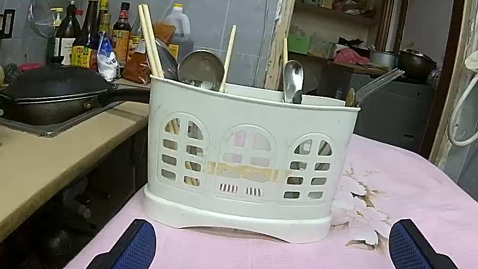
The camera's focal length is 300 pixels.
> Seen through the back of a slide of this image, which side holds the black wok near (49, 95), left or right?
right
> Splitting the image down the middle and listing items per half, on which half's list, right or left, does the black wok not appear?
right
